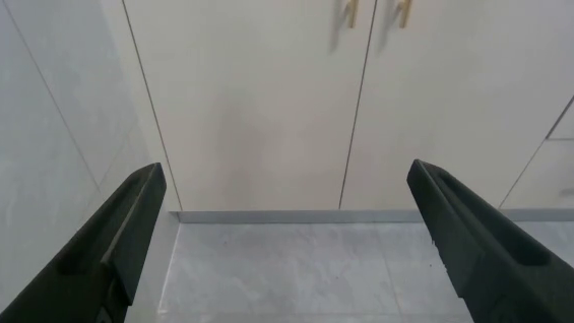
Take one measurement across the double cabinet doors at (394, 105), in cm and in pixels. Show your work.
Actual span: about 76.1 cm
Opposite edges: (153, 105), (564, 105)
Apparent span = 564 - 153 = 411 px
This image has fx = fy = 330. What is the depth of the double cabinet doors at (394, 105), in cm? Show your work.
Depth = focal length * actual span / apparent span = 330 * 76.1 / 411 = 61.1 cm
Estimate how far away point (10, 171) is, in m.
0.330
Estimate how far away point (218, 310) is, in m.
0.764
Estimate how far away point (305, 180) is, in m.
0.721
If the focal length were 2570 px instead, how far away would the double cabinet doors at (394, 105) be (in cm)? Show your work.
Depth = focal length * actual span / apparent span = 2570 * 76.1 / 411 = 475.9 cm
